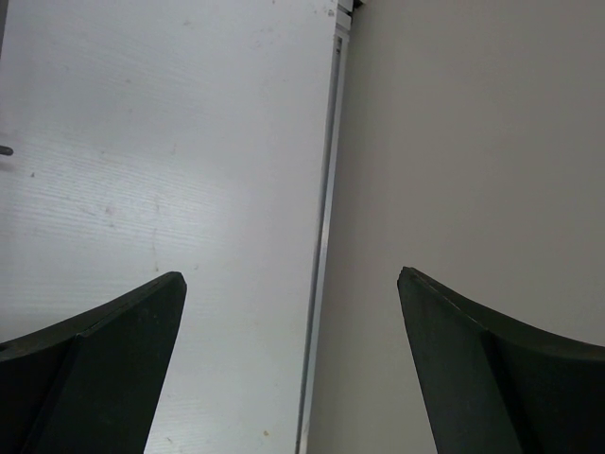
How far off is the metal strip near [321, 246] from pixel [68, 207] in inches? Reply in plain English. 11.2 in or so.
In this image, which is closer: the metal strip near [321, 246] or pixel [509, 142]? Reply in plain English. Pixel [509, 142] is closer.
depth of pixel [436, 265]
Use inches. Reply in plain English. Looks like 14.8 in.
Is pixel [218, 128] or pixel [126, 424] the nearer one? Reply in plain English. Pixel [126, 424], by the look of it.
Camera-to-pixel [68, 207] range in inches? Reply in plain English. Around 12.1 in.
